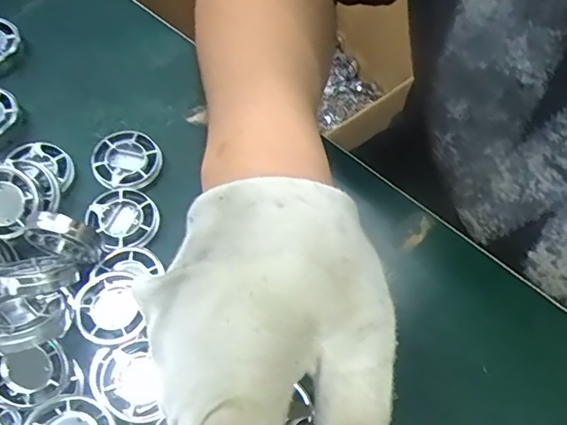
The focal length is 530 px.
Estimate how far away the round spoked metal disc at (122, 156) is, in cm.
31.2
